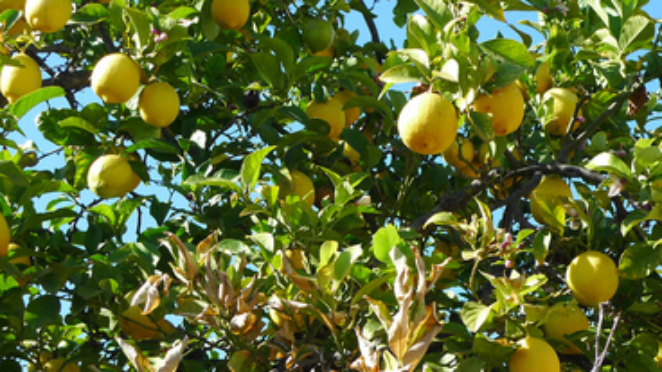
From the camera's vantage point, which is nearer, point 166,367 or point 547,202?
point 166,367

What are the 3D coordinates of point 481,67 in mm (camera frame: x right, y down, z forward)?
(385, -304, 2591)

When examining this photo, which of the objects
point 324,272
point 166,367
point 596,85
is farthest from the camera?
point 596,85

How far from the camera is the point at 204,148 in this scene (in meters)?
3.35

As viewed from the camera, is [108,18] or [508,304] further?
[108,18]

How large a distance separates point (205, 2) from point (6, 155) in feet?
3.04

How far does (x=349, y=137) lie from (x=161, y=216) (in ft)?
2.28

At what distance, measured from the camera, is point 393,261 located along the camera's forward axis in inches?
90.9

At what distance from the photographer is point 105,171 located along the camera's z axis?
303cm

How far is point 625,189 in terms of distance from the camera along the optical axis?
2813 mm

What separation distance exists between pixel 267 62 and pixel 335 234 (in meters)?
0.80

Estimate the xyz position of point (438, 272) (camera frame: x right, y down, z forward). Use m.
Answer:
(0.21, 0.17, 1.99)

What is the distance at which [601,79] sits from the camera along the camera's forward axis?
11.3ft

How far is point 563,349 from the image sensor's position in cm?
297

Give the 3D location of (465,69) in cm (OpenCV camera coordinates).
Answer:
(34, -30, 255)

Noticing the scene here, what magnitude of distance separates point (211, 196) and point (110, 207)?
0.39 m

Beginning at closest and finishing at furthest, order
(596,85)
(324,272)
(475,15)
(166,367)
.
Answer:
(166,367), (324,272), (475,15), (596,85)

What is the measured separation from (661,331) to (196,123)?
1.66 m

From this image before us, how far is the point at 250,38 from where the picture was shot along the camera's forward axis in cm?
382

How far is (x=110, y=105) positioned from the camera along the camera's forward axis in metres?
3.33

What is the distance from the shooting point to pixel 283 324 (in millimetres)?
2299

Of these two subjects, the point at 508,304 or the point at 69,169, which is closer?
the point at 508,304

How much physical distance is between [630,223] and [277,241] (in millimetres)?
917
